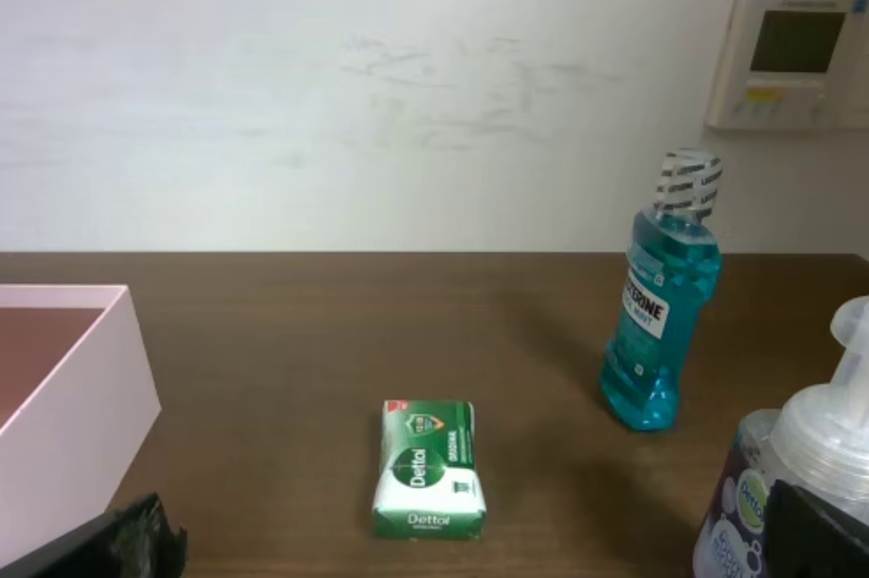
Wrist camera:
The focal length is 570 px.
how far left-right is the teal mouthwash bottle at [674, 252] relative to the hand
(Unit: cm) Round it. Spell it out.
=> right: thirteen centimetres
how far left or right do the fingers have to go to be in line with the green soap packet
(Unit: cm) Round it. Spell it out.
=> left: one centimetre
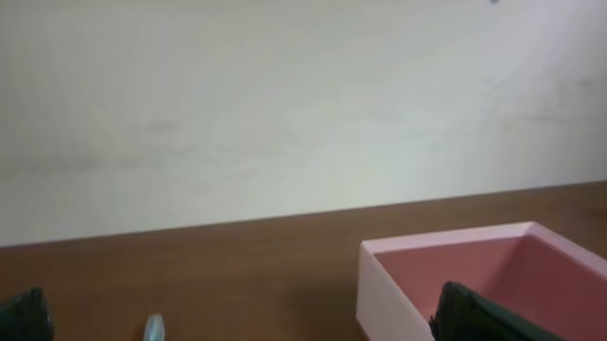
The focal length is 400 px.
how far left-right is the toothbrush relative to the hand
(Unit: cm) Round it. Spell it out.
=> left: nine centimetres
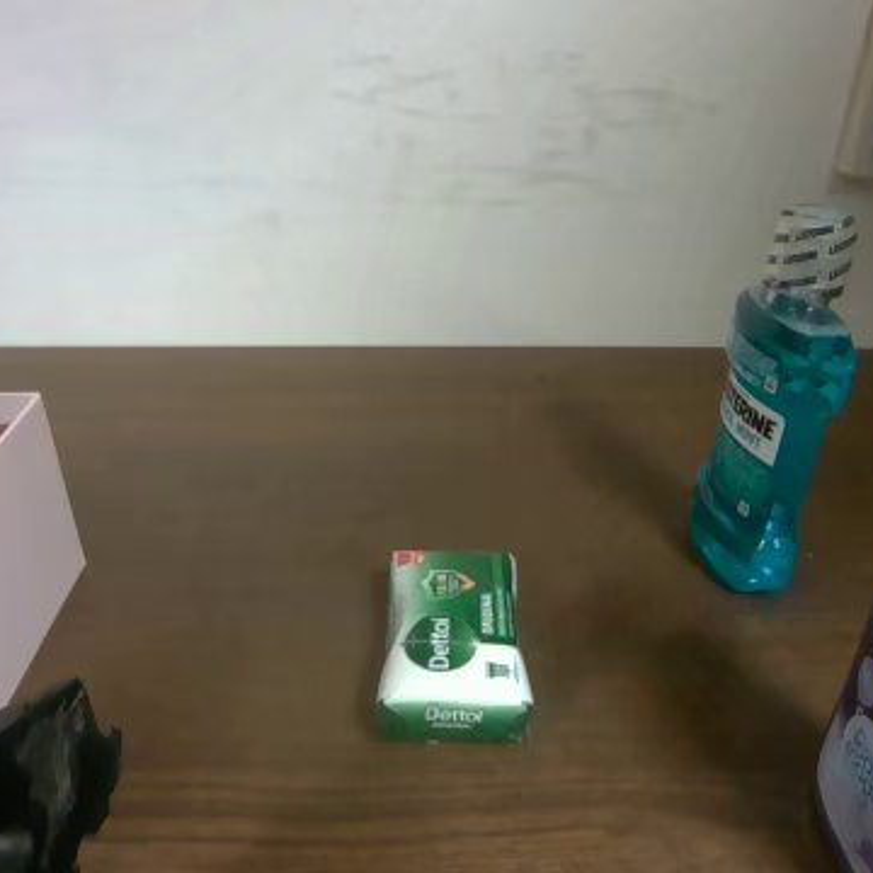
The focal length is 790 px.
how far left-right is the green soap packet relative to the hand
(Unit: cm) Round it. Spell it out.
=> left: one centimetre
